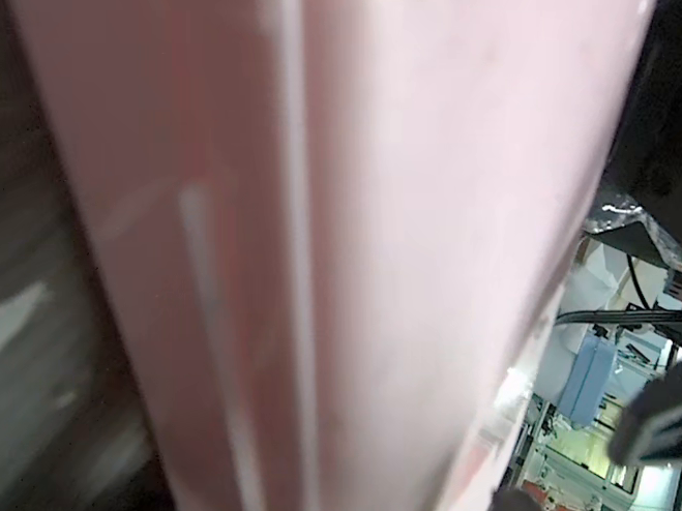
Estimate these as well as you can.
the surface at [111, 399] → the surface at [134, 424] length: 0.3 inches
depth to the surface at [111, 399]: 3.1 inches
estimated 3D distance, the surface at [18, 297] to the surface at [39, 407]: 0.5 inches
sensor-to-surface at [18, 297] distance: 2.3 inches
